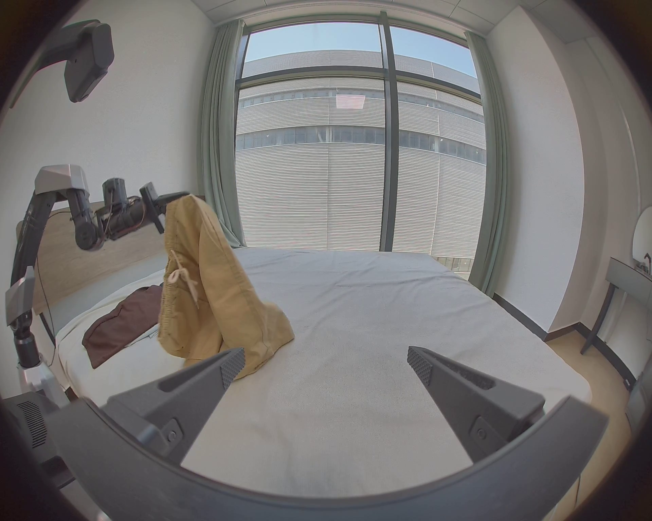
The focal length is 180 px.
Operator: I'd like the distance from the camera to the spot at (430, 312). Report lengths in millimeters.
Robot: approx. 581 mm
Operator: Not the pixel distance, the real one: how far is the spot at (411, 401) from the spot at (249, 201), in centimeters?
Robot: approx. 168.9 cm
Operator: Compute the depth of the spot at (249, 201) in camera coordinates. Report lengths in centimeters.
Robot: approx. 147.5 cm
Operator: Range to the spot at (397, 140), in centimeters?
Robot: approx. 117.2 cm
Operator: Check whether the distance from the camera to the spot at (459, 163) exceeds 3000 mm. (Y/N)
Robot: N
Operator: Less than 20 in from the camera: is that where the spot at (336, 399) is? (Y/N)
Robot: Y
